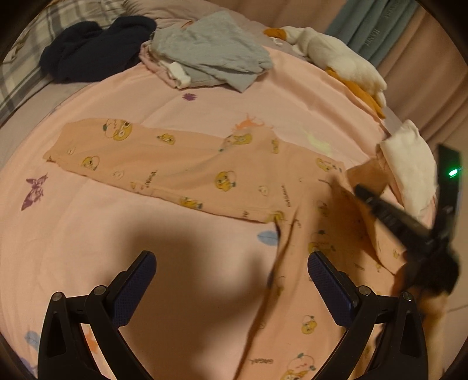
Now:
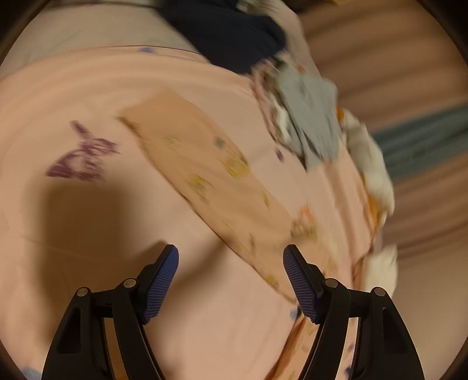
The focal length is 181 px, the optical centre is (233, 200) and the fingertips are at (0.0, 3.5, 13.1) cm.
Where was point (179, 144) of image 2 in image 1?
[76, 148]
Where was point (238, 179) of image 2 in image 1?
[125, 139]
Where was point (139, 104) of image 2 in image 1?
[53, 145]
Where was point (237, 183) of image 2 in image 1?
[126, 141]
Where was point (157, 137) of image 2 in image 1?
[62, 154]
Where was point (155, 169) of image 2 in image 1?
[66, 171]
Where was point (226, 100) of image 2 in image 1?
[117, 95]
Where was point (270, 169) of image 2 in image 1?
[173, 113]
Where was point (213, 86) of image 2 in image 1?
[104, 95]
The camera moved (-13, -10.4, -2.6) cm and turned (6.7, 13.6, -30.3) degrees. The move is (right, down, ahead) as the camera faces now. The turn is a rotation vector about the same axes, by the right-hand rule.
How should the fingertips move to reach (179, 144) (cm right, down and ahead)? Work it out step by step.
In image 1: (76, 148)
Lens distortion: too large to triangulate
Estimated depth: about 15.9 cm
Right of the camera: about -5.0 cm
Down from the camera: about -5.2 cm
Offset = (right, down, depth) - fingertips = (-5.0, -5.2, 15.9) - (0.0, 3.5, 13.1) = (-5.0, -8.7, 2.8) cm
Between the fingers? no
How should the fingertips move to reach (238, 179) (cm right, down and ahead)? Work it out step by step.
In image 1: (125, 139)
Lens distortion: too large to triangulate
Estimated depth: about 19.9 cm
Right of the camera = (x - centre x) * depth / focal length = (238 - 233) * 19.9 / 181 = 0.5 cm
Down from the camera = (y - centre y) * depth / focal length = (179 - 200) * 19.9 / 181 = -2.3 cm
Offset = (right, down, depth) - fingertips = (0.5, -2.3, 19.9) - (0.0, 3.5, 13.1) = (0.5, -5.8, 6.8) cm
Between the fingers? no
